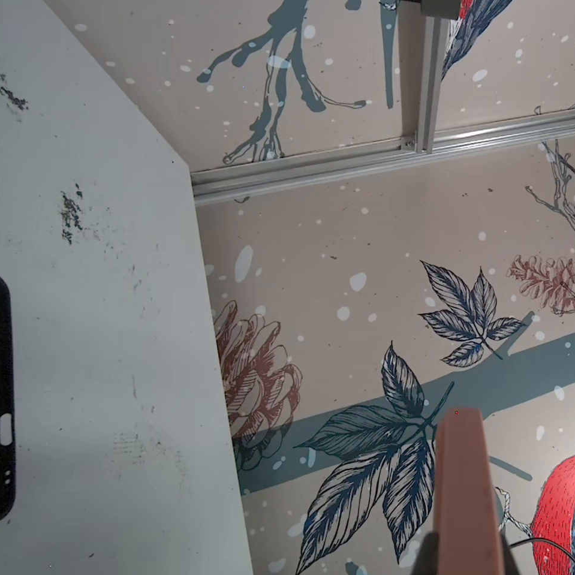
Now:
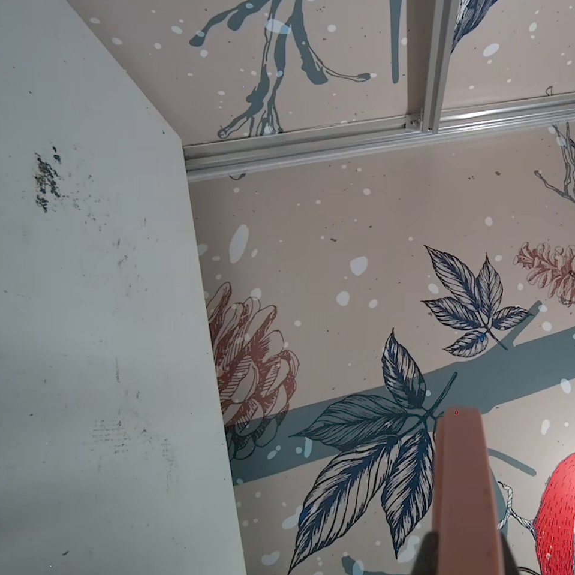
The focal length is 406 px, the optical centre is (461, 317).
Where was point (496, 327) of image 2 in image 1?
[491, 337]
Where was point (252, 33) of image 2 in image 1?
[254, 69]
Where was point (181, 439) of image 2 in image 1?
[192, 451]
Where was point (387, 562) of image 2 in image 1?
[389, 567]
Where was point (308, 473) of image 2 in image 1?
[312, 482]
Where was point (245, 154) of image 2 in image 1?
[249, 178]
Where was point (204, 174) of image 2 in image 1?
[210, 198]
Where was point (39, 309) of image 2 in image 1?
[66, 333]
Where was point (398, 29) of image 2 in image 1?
[391, 60]
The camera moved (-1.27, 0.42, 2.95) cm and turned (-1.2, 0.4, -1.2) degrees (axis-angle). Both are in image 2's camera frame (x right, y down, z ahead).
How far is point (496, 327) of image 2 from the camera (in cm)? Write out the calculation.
Match in image 1: (491, 337)
Lens distortion: small
Without the rotation = (491, 337) rotated by (1.2, -0.4, 1.2) degrees = (488, 329)
Parallax in x = 488 - 496 = -8 px, too small to triangulate
Depth by eye ~ 72.2 cm
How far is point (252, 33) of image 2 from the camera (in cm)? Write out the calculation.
Match in image 1: (254, 69)
Lens distortion: small, but non-square pixels can throw off triangulation
Depth by eye ~ 53.3 cm
